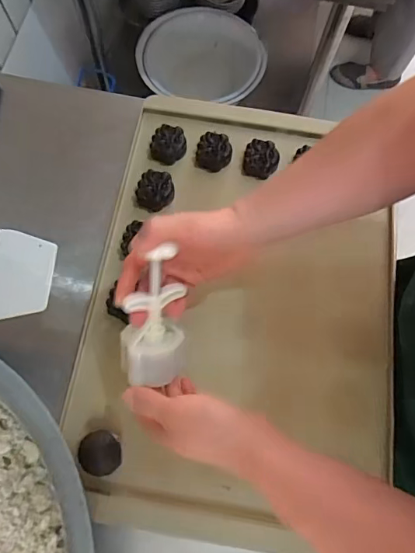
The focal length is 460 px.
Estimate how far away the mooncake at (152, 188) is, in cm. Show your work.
Edge pixels: (151, 168), (151, 213)
Actual span ≈ 6.6 cm
Span in the image = 213 - 168 = 45 px
Distance from the camera = focal length * actual span / span in the image = 460 * 6.6 / 45 = 67.5 cm
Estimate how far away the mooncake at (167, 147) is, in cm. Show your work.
Edge pixels: (166, 123), (166, 166)
Actual span ≈ 6.5 cm
Span in the image = 166 - 123 = 43 px
Distance from the camera = focal length * actual span / span in the image = 460 * 6.5 / 43 = 69.5 cm
